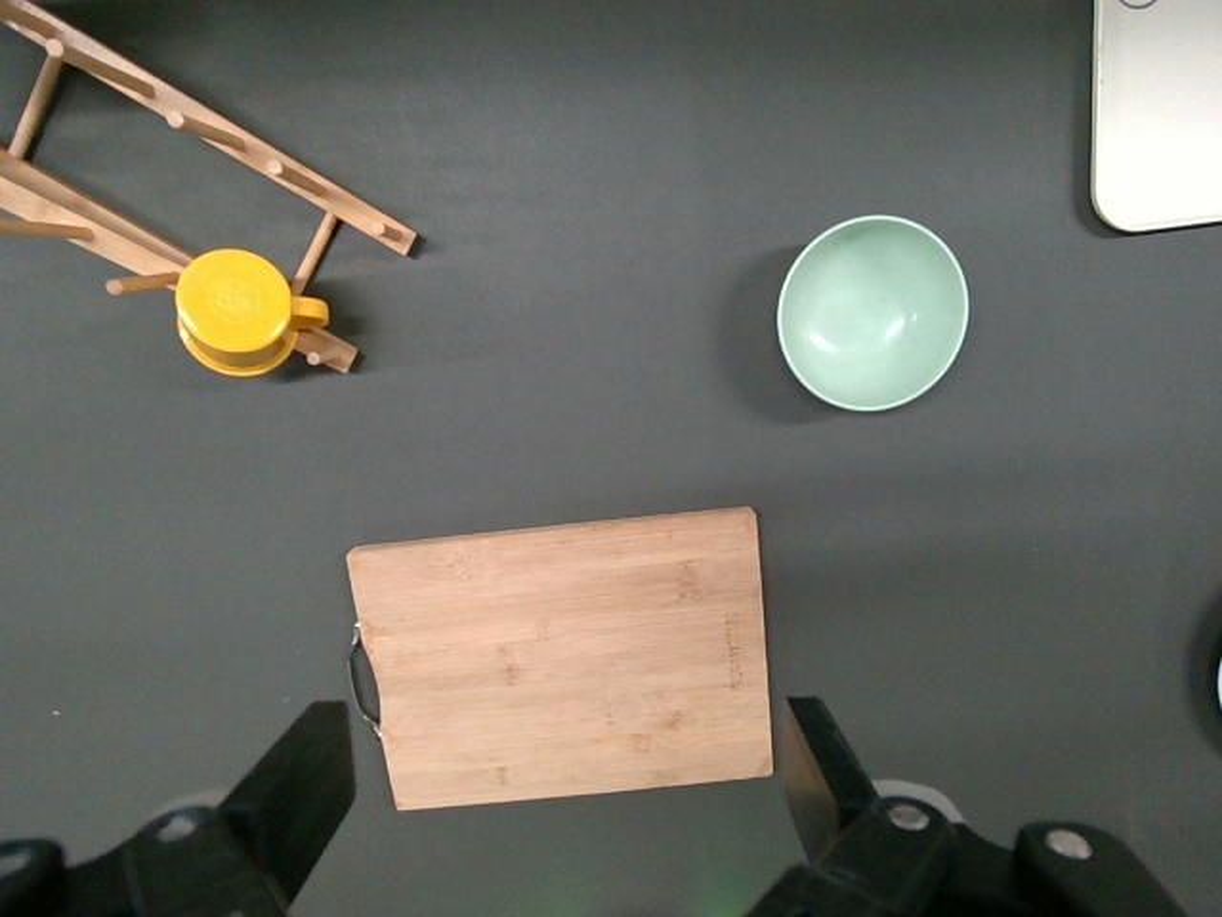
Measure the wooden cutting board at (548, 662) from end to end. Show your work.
Actual size ≈ 32.2 cm
Edge pixels: (377, 679), (762, 641)
Size in the image = √((762 − 377)² + (679 − 641)²) = 387 px
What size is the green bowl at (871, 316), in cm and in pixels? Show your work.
Actual size ≈ 13.8 cm
Edge pixels: (872, 216), (872, 409)
Size in the image = 409 − 216 = 193 px
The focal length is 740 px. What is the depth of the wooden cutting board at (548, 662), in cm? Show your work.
Depth = focal length × actual size / size in the image = 740 × 32.2 / 387 = 61.6 cm
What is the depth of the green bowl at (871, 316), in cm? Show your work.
Depth = focal length × actual size / size in the image = 740 × 13.8 / 193 = 52.9 cm
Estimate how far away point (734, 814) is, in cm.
65.6
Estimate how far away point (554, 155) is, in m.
0.545
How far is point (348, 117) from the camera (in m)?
0.539
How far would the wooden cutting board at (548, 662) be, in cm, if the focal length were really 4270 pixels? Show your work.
Depth = focal length × actual size / size in the image = 4270 × 32.2 / 387 = 355.3 cm
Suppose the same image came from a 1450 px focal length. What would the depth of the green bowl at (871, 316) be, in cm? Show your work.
Depth = focal length × actual size / size in the image = 1450 × 13.8 / 193 = 103.7 cm
